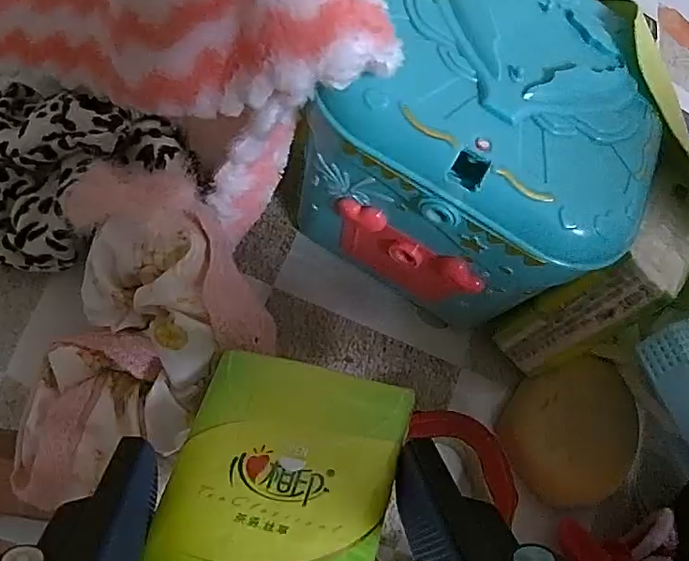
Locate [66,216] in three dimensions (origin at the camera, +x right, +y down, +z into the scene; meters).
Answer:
(-0.075, -0.018, 0.142)

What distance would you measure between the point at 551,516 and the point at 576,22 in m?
0.149

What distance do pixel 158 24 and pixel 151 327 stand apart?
7.2 centimetres

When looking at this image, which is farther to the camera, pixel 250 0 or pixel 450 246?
pixel 450 246

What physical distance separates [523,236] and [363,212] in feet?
0.142

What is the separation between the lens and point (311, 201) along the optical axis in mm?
159

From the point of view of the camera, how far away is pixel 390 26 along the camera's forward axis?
0.100 m

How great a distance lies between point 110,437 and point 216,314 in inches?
1.68

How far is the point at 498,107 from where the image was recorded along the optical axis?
110 mm

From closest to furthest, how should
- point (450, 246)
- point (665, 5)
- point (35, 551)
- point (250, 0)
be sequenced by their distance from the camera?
point (35, 551), point (250, 0), point (450, 246), point (665, 5)

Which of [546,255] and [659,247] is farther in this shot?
[659,247]

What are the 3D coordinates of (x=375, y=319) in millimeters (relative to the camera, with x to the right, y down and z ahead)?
(10, 12, 183)

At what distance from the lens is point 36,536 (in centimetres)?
14.1

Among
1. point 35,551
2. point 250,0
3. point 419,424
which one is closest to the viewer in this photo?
point 35,551

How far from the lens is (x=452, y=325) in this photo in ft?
0.603

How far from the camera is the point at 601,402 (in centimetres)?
17.4

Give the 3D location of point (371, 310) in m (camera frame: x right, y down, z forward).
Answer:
(0.009, 0.010, 0.184)

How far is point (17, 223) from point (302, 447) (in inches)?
4.11

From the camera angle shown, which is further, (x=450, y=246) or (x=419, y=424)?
(x=419, y=424)

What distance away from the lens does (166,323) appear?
0.133 m

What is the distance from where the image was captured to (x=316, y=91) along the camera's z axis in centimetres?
11.2

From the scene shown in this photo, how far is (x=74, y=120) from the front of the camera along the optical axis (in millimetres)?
142

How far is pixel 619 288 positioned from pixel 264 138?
94mm
